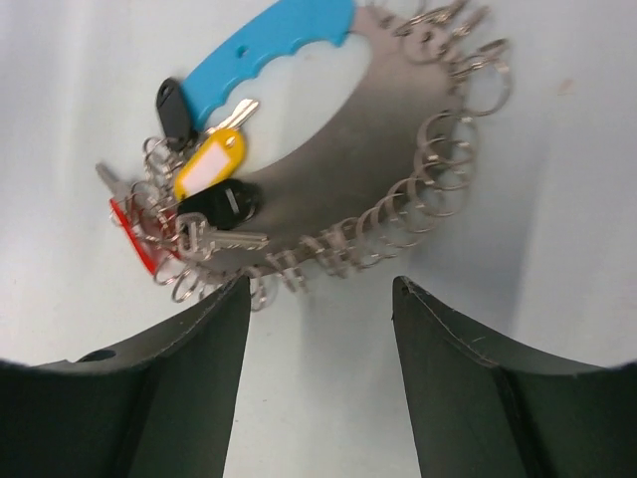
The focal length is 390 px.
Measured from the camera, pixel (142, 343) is 8.5 cm away.
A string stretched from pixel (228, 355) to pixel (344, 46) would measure 14.3 cm.
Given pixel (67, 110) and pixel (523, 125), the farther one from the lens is pixel (67, 110).
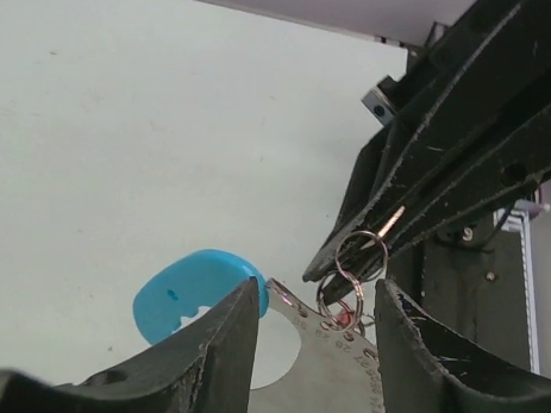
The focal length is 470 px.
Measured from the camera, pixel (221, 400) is 9.5 cm away.
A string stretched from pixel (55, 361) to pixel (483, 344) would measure 41.1 cm.
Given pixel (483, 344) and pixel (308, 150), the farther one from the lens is pixel (308, 150).
